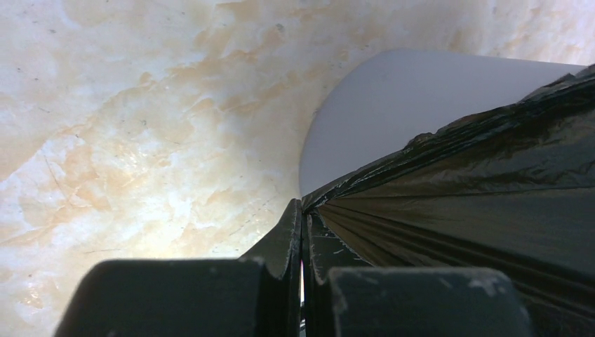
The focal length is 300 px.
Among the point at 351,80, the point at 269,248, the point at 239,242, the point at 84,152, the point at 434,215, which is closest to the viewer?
the point at 269,248

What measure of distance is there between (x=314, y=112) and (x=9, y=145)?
0.598ft

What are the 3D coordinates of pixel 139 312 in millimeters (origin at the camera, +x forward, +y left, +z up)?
(31, 17, -15)

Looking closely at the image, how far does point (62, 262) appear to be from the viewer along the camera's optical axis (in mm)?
187

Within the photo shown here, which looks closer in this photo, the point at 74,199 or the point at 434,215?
the point at 434,215

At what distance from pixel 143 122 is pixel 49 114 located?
0.043 metres

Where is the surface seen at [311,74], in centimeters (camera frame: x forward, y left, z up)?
(22.2, -0.6, 6.9)

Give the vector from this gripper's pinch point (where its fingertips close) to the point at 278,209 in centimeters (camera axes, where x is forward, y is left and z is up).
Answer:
(11.6, 2.1, -1.6)

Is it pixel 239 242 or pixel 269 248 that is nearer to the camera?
pixel 269 248

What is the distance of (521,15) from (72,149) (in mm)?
431

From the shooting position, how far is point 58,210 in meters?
0.173

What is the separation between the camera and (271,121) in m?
0.222

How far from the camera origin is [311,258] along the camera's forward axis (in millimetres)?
81

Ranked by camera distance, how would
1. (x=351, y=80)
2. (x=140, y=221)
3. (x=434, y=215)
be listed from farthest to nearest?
(x=351, y=80)
(x=140, y=221)
(x=434, y=215)

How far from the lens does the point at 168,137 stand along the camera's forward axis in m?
0.188

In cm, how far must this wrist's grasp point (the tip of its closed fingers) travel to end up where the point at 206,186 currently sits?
9.7

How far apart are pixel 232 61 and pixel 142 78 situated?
53 mm

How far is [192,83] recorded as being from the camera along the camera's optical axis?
18.1cm

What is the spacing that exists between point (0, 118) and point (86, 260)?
0.322ft

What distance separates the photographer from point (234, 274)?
34 mm

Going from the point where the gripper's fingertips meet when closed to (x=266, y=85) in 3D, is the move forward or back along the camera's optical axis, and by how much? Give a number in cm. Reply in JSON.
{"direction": "forward", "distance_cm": 5.8}

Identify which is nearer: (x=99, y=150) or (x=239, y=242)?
(x=99, y=150)

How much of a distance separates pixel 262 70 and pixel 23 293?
0.202 metres

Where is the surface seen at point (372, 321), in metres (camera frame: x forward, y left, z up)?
(0.031, -0.007, -0.016)

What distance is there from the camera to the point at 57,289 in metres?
0.193

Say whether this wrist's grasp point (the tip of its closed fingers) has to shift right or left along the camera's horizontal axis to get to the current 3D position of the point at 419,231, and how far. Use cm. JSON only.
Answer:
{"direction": "right", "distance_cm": 5.5}

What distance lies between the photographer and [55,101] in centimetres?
15.0
